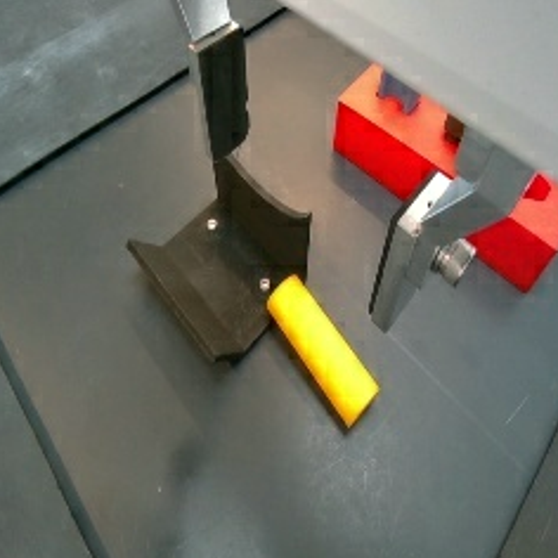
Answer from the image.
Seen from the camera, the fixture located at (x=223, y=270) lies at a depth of 0.343 metres.
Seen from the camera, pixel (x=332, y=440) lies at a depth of 0.282 metres.
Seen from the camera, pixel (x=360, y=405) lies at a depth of 0.271 metres.
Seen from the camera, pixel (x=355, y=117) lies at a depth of 0.386 metres.
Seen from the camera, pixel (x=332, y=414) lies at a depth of 0.292 metres.
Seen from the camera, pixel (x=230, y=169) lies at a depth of 0.335 metres.
